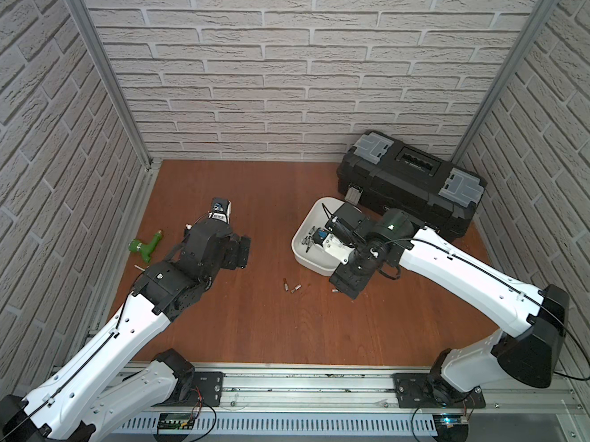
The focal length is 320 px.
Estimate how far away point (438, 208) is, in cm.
89.9
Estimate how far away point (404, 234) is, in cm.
51.2
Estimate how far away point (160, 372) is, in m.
0.623
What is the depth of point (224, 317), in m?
0.864
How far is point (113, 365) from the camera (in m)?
0.430
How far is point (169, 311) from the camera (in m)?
0.480
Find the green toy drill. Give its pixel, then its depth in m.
(146, 249), 0.971 m
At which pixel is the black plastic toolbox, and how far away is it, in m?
(449, 196), 0.901 m
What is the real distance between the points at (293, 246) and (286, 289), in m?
0.121
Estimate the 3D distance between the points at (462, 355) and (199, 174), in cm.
95.1
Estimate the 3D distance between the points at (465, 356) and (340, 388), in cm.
31.9
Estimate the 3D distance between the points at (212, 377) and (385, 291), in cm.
50.5
